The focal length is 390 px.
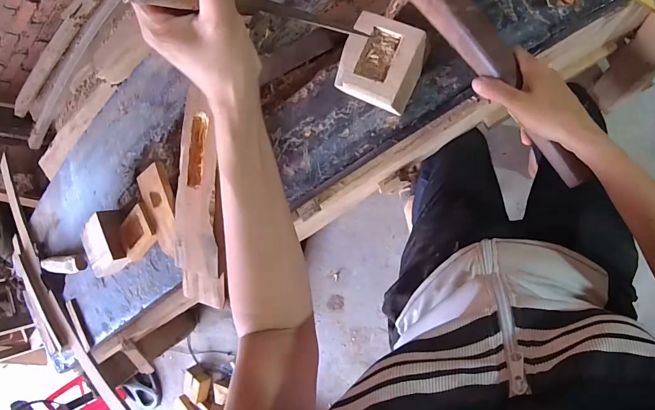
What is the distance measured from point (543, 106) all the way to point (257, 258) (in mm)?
285

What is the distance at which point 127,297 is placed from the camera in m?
0.709

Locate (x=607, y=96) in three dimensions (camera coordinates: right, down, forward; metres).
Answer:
(0.771, -0.297, 0.856)

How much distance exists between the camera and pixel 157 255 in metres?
0.658

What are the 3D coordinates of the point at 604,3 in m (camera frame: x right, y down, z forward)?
(0.347, -0.261, 0.361)

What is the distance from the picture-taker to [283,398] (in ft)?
0.874

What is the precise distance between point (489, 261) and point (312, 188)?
25.7cm

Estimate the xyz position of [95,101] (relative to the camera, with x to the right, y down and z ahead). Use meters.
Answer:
(-0.752, -0.291, 1.049)

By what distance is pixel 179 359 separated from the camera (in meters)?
1.553

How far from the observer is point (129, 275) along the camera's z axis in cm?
70.3

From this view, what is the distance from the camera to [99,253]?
0.645 meters

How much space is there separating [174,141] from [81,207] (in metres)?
0.313

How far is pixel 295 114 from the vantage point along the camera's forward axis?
1.751 ft

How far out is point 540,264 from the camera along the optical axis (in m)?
0.362

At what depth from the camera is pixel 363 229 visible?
119.9 centimetres
